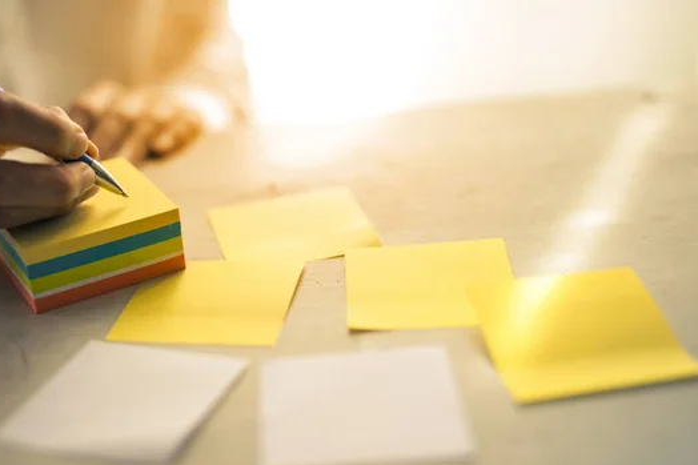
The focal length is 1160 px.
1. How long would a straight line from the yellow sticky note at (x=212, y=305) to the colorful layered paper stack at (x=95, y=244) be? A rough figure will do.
0.06 m
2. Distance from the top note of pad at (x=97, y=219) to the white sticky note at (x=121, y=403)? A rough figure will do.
0.11 m
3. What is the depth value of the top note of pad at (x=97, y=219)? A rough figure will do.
0.54 m
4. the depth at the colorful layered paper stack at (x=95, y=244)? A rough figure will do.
0.53 m
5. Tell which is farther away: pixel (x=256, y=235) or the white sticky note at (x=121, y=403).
pixel (x=256, y=235)
